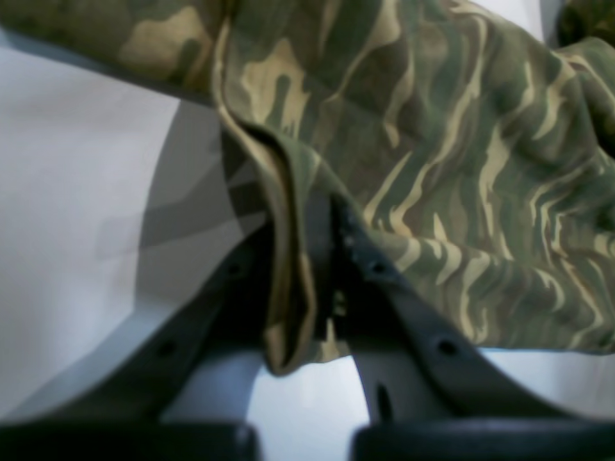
For this image, determine the depth of the spot at <4, 47>.
Options: 0.079 m | 0.114 m | 0.037 m | 0.054 m

0.114 m

Need depth of the spot at <28, 379> from the camera.
Options: 0.058 m | 0.107 m

0.107 m

what depth is the spot at <42, 373> at
Options: 0.052 m | 0.108 m

0.108 m

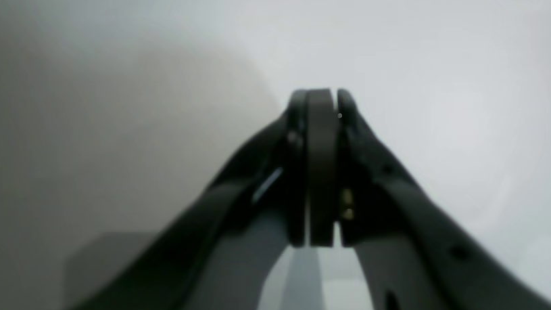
For this image, determine the depth of the spot at <31, 38>.
Options: 0.051 m | 0.323 m | 0.095 m | 0.175 m

0.175 m

Need depth of the spot at <375, 62> from the camera.
Options: 0.463 m | 0.142 m | 0.256 m | 0.837 m

0.142 m

what depth is the spot at <381, 56> at
Options: 0.030 m | 0.065 m | 0.141 m | 0.014 m

0.141 m

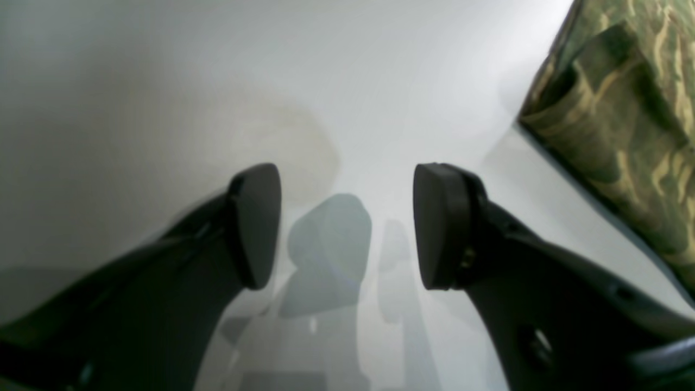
For this image, determine the depth of the spot at <512, 35>.
Options: 0.191 m | 0.343 m

0.191 m

Need depth of the spot at <270, 32> from the camera.
Options: 0.149 m | 0.052 m | 0.088 m | 0.253 m

0.149 m

what depth is the spot at <323, 374> at
Options: 0.197 m | 0.129 m

0.129 m

